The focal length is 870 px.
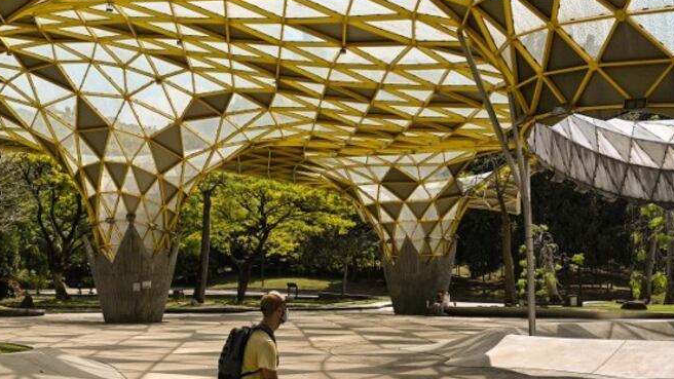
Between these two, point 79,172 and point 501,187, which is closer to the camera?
point 79,172

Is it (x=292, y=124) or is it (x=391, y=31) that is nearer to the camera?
(x=391, y=31)

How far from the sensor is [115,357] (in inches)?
912

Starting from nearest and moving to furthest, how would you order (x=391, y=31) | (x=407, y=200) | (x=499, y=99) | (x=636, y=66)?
(x=636, y=66) → (x=391, y=31) → (x=499, y=99) → (x=407, y=200)

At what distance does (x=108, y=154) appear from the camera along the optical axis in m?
41.8

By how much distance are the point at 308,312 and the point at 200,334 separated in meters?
21.3

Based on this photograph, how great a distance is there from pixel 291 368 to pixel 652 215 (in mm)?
48359

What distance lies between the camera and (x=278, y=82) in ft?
122

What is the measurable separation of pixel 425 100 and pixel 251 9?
11.3m

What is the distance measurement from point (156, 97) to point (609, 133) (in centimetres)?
2246

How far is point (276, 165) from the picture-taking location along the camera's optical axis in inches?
2268

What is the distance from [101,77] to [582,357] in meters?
25.2

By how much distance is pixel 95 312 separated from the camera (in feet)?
158

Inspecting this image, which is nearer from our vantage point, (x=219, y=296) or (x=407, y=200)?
(x=407, y=200)

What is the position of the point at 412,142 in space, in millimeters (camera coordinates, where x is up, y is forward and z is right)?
(2550, 47338, 4033)

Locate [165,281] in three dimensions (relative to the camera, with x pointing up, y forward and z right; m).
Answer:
(-4.61, 42.57, -8.54)

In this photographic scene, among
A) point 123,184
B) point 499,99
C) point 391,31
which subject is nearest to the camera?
point 391,31

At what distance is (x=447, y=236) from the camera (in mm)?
56293

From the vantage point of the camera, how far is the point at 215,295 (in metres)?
72.4

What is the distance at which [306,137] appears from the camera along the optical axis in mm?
46102

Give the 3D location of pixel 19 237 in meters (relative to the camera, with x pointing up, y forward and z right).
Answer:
(-3.76, 65.86, -24.84)

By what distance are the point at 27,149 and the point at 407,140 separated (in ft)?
66.7

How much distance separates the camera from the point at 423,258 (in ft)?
184
